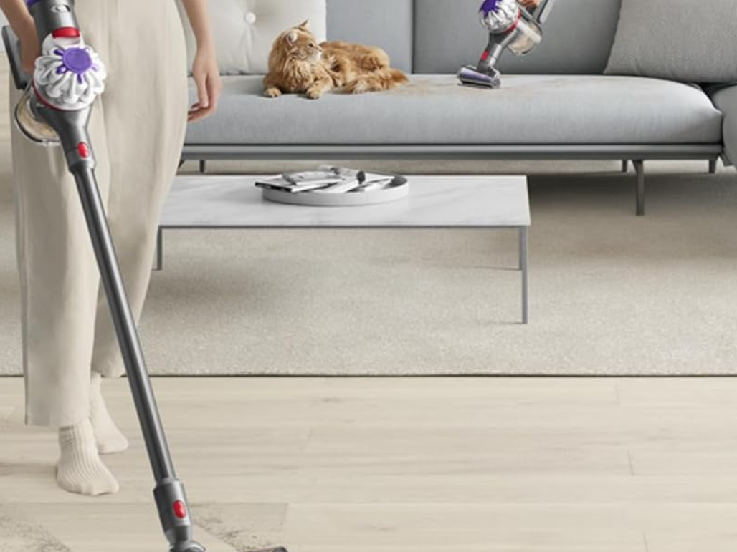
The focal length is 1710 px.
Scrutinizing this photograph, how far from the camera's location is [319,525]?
2546 mm

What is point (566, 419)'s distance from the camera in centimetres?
307

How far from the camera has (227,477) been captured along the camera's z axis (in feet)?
9.07

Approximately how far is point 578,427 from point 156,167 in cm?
91

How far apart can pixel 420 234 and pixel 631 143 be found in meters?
0.65

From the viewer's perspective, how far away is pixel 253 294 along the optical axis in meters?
3.99

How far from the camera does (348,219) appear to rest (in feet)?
12.4

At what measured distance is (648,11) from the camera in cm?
524

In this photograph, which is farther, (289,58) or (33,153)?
(289,58)

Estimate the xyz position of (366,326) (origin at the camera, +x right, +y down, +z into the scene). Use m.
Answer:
(0.00, 0.11, 3.71)

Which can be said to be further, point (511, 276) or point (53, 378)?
point (511, 276)

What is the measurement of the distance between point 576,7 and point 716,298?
1.72m

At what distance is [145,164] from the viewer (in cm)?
261

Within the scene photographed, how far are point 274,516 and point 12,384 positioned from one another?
3.03 ft

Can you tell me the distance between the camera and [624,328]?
12.1 feet

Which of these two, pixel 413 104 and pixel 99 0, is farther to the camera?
pixel 413 104

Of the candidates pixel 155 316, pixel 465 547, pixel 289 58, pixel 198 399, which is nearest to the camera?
pixel 465 547

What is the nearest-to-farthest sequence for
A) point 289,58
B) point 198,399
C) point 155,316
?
point 198,399 → point 155,316 → point 289,58

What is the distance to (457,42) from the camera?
543 cm

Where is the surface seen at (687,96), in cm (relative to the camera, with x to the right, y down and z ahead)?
(89, -50, 484)

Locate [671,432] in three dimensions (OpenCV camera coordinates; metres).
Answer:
(0.52, 0.27, 2.99)

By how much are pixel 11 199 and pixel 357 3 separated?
49.3 inches

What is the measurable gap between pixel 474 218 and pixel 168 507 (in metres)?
1.69
